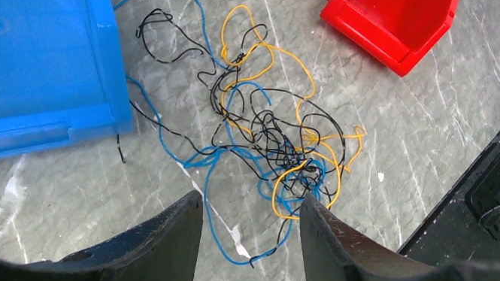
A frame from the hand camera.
Horizontal direction for moving the red bin at (392, 13) to the two-compartment blue bin at (38, 94)? (left/right)
left
To get to the red bin at (392, 13), which way along the depth axis does the two-compartment blue bin at (38, 94) move, closer to the camera or farther from it?
farther
